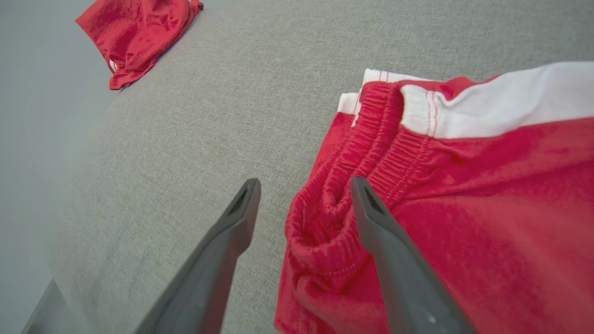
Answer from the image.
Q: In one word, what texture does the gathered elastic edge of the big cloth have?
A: Ribbed
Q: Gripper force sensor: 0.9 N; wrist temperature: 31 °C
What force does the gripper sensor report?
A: The gripper force sensor reports 0.9 N.
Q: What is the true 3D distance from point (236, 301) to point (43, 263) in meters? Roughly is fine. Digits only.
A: 0.37
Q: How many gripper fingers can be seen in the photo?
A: Two gripper fingers can be seen.
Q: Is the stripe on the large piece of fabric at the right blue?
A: No, the stripe on that fabric is white.
